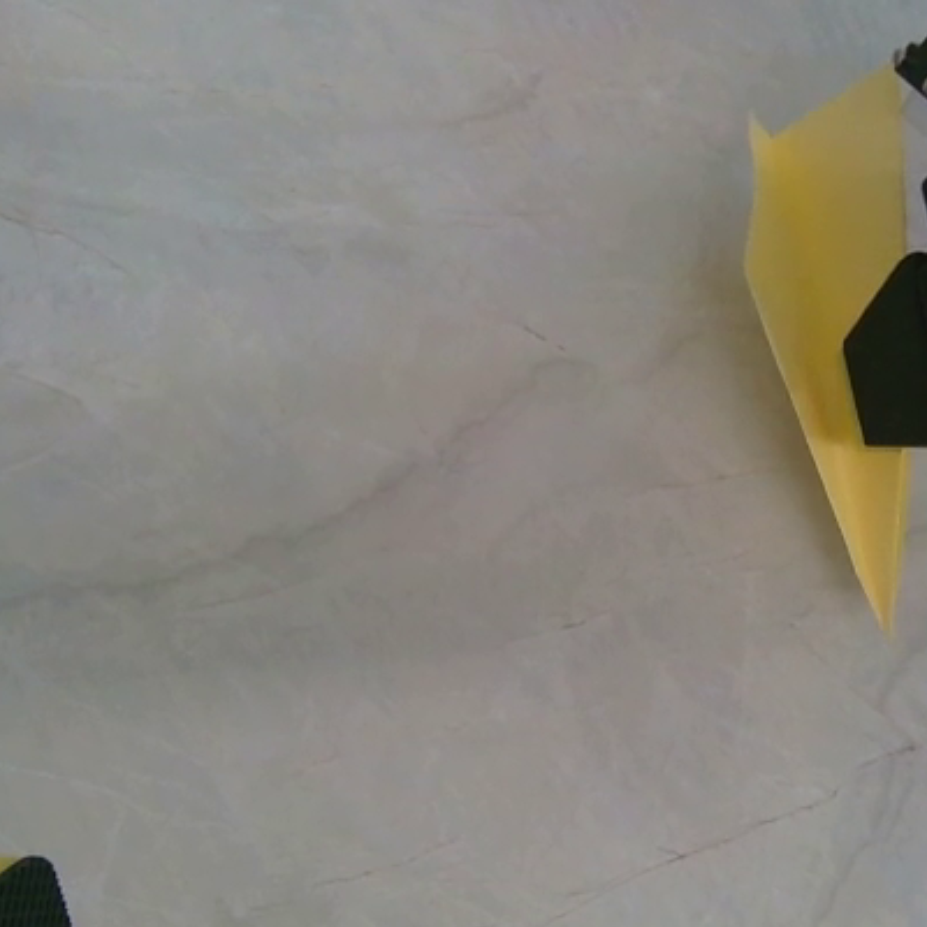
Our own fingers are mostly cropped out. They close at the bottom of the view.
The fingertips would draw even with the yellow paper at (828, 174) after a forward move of 28.7 cm.
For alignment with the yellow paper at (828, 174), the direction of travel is right.
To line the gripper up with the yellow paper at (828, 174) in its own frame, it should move 11.9 cm right and 5.4 cm up.
